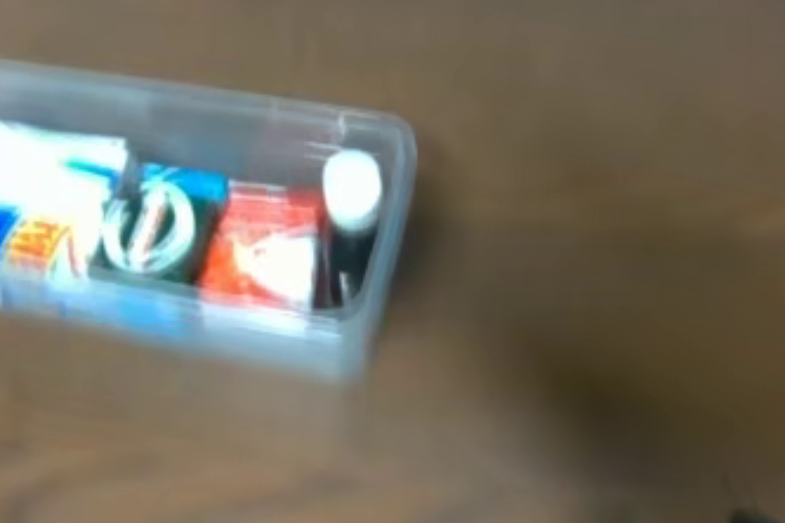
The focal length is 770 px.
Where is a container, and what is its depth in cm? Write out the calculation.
Pixel: (255, 137)
Endpoints: (101, 327), (144, 81)
Size in pixels = √((144 - 101)² + (327 - 81)²) = 250 px
Physical size ≈ 15.5 cm
Depth = focal length × physical size / size in pixels = 770 × 15.5 / 250 = 47.7 cm
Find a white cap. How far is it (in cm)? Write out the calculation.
Pixel: (350, 173)
Endpoints: (352, 149), (352, 232)
Size in pixels = 232 - 149 = 83 px
Physical size ≈ 4.3 cm
Depth = focal length × physical size / size in pixels = 770 × 4.3 / 83 = 39.9 cm
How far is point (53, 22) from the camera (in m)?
0.627
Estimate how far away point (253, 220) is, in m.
0.473
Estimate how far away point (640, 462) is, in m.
0.423
